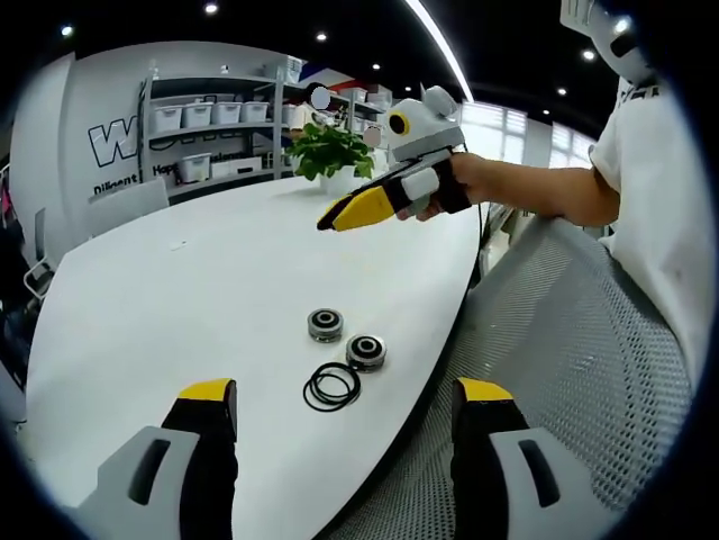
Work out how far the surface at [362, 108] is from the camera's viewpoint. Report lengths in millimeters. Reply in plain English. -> The depth is 3571 millimetres.
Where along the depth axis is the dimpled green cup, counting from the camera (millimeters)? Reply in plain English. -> I can't spot any dimpled green cup.
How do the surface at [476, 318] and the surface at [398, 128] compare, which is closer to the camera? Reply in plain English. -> The surface at [398, 128] is closer to the camera.
